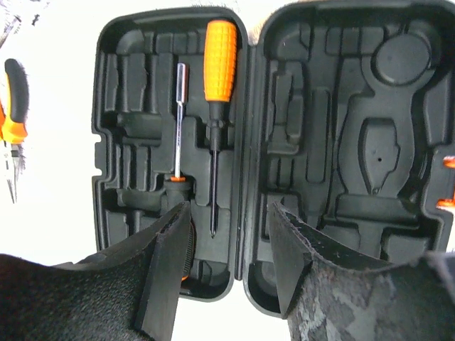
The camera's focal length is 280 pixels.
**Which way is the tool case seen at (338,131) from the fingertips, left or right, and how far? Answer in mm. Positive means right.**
89

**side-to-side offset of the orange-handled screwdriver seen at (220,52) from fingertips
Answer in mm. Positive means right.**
-7

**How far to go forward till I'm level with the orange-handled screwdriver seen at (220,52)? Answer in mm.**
135

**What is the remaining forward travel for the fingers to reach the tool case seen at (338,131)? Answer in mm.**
90

